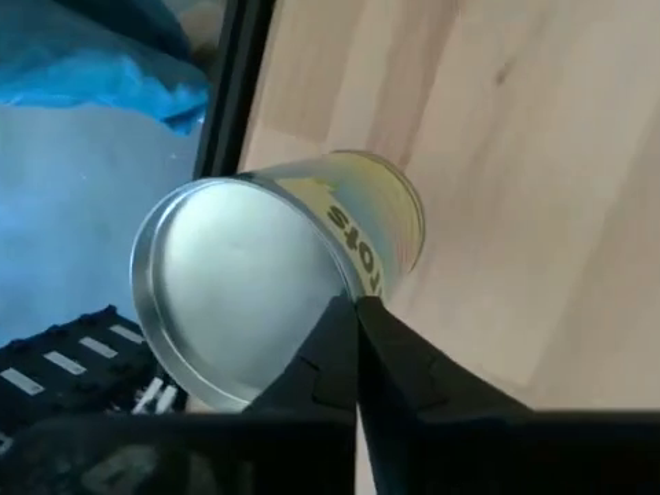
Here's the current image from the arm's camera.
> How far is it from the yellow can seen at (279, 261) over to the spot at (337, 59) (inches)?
~6.2 inches
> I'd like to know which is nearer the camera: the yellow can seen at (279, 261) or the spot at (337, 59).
The yellow can seen at (279, 261) is nearer the lens.
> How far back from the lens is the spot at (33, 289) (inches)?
Roughly 59.3 inches.
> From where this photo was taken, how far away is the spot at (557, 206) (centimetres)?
Approximately 21.3 centimetres.
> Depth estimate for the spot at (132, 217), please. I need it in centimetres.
I'd say 131.0 centimetres.
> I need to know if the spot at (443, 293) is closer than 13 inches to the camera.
Yes.
